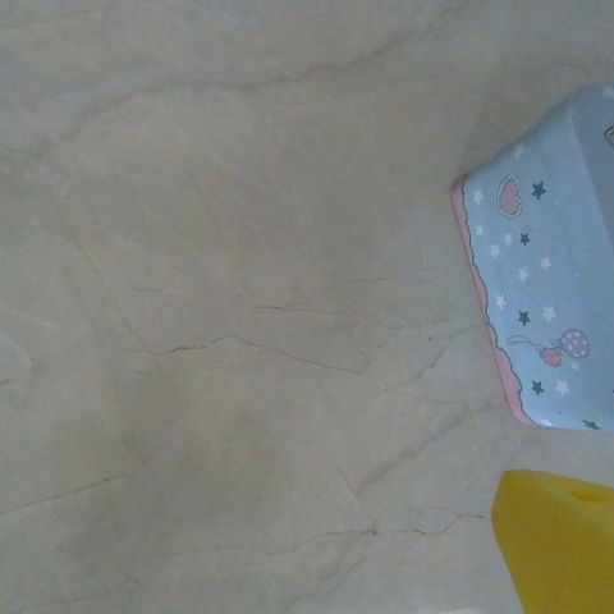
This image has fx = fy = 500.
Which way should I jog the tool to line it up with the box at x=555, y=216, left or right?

right

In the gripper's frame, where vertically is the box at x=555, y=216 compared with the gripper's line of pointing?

up 22 mm

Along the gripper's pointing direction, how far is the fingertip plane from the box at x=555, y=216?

approximately 113 mm

